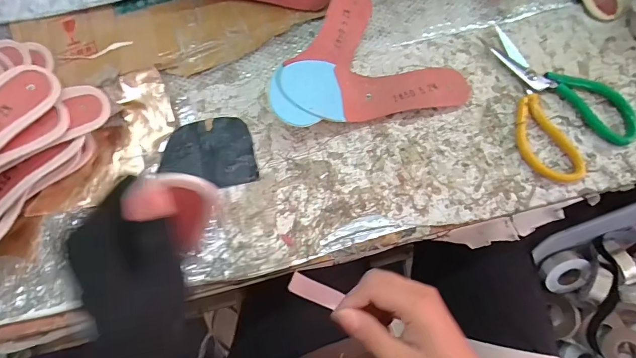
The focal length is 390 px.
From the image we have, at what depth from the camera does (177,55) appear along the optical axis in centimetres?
44.2

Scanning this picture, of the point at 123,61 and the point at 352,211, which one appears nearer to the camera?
the point at 352,211

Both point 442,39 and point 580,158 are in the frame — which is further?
point 442,39

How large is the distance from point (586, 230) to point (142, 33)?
76.2 cm

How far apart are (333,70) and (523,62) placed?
217mm

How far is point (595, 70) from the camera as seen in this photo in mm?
447

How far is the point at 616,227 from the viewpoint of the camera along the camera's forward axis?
27.71 inches

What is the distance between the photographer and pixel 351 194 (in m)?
0.401

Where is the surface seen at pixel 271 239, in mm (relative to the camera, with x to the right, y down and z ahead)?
(-47, 60, 387)

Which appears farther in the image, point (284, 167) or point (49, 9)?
point (49, 9)

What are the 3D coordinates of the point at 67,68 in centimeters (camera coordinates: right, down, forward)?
(-28.0, -12.4, 43.2)

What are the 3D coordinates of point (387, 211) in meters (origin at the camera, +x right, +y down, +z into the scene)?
(0.071, 0.033, 0.394)

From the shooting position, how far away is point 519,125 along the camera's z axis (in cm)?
41.8

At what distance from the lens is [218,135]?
0.418 meters

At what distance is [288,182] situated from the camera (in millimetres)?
404

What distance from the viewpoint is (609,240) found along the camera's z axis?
2.286ft

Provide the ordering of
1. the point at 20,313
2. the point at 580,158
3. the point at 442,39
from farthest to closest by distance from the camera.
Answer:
the point at 442,39
the point at 580,158
the point at 20,313

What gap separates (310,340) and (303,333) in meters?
0.012

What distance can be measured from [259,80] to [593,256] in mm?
678

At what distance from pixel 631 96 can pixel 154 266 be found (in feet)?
1.702

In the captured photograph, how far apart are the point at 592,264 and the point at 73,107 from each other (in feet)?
2.732

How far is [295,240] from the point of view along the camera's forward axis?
386 millimetres

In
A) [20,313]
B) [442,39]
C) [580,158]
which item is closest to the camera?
[20,313]
